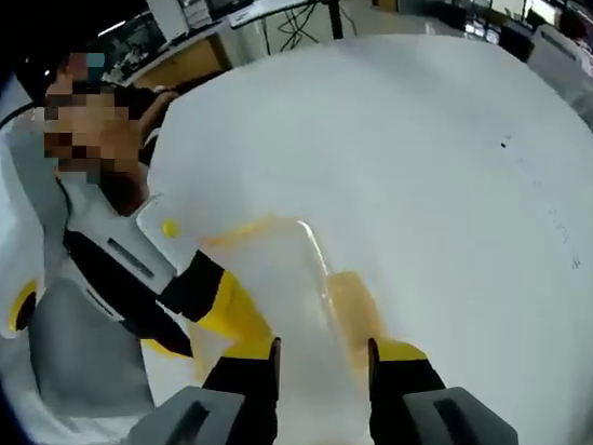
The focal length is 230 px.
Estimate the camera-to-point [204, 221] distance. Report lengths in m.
0.278 metres
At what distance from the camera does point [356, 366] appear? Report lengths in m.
0.169 metres
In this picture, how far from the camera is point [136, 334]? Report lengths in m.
0.115 metres
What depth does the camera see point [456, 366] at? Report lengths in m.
0.141 metres
